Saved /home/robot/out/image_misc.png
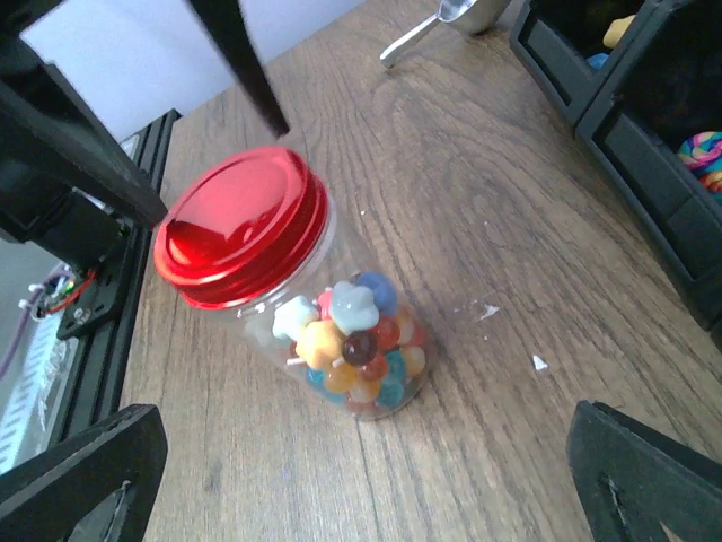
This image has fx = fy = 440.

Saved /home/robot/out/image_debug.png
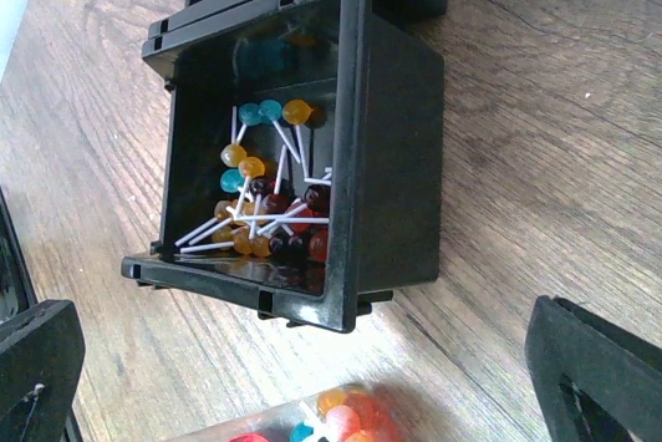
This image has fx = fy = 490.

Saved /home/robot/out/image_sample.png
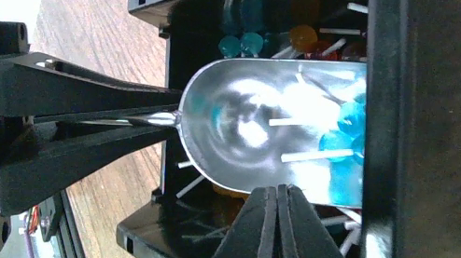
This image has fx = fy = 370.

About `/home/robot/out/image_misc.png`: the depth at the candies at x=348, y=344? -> roughly 171 millimeters
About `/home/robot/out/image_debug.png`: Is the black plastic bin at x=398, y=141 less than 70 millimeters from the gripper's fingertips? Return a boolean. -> false
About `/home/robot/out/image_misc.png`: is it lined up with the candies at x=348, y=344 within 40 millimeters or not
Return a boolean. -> true
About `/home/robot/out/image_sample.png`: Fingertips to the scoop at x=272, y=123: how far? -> roughly 70 millimeters
